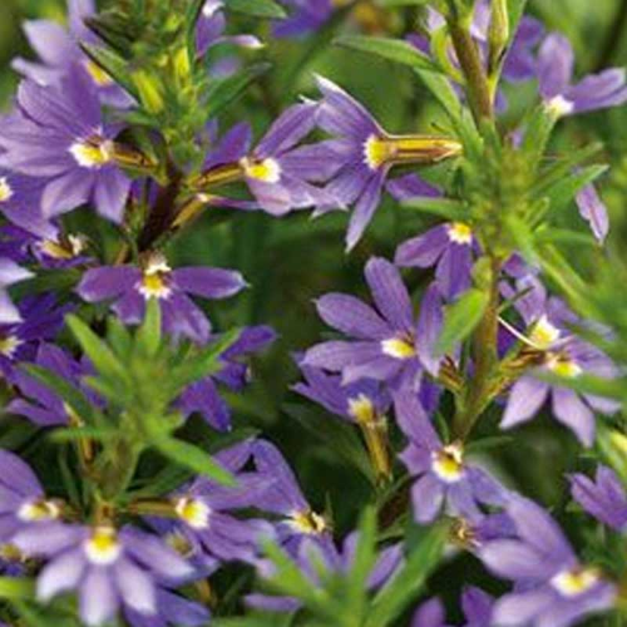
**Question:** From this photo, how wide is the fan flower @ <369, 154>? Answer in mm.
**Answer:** 17 mm

